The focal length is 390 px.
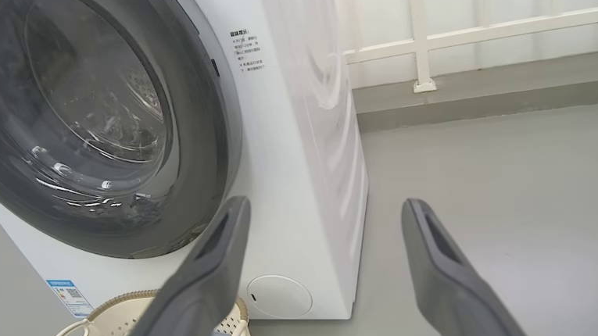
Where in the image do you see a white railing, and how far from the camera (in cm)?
(517, 21), 101.5 cm

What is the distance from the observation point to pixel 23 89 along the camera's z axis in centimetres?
53.4

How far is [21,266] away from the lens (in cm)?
100.3

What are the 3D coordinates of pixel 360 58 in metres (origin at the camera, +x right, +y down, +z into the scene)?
(0.185, -0.335, 1.161)

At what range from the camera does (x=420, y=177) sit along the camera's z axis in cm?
90.4

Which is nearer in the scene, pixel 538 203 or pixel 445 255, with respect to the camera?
pixel 445 255

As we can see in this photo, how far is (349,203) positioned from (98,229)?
385 millimetres

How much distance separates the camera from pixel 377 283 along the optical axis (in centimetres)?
67.3

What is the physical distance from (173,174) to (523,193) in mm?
661

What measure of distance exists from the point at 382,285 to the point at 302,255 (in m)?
0.202

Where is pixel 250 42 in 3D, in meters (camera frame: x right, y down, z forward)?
(-0.050, -0.129, 0.394)

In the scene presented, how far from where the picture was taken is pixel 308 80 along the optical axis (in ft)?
1.586

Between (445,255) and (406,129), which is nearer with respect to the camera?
(445,255)

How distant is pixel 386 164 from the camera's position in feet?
3.255

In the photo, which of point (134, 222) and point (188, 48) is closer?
point (188, 48)

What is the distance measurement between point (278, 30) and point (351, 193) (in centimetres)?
36.9

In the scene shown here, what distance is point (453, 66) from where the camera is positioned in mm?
1190

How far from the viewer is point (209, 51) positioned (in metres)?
0.383
